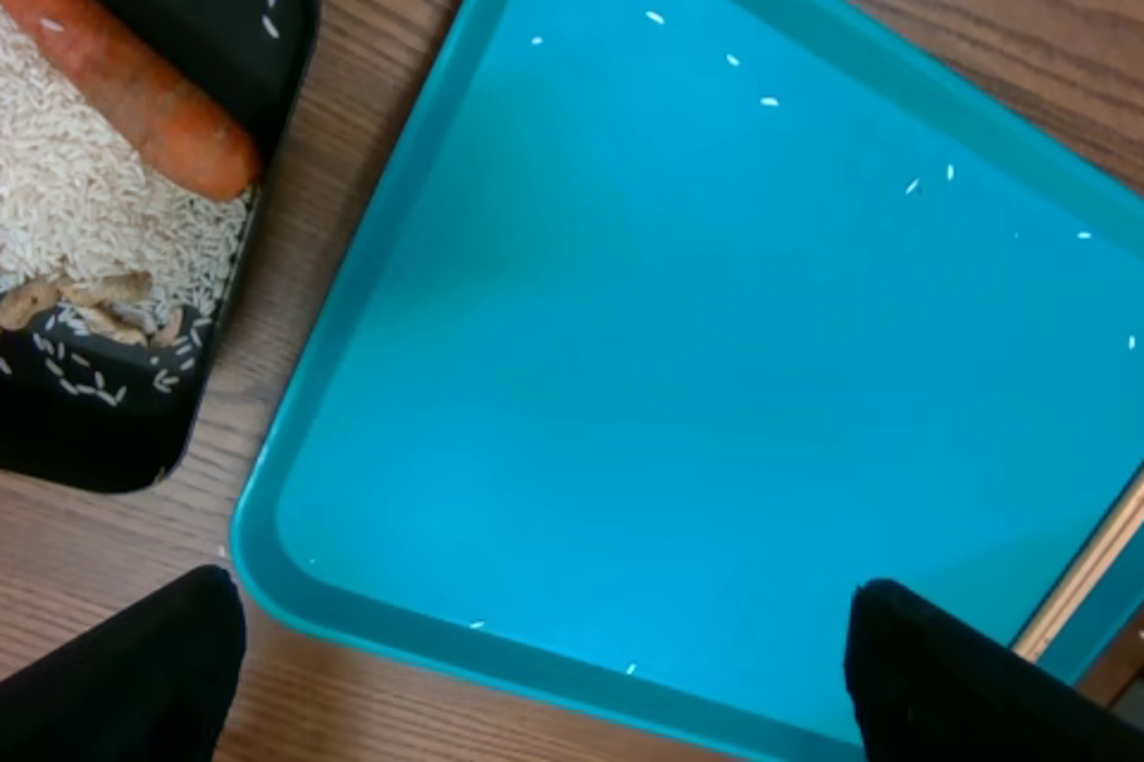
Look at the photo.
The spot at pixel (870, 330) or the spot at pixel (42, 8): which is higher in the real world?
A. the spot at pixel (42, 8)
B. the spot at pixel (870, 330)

A

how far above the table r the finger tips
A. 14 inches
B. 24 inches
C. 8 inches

C

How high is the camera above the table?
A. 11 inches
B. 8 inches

A

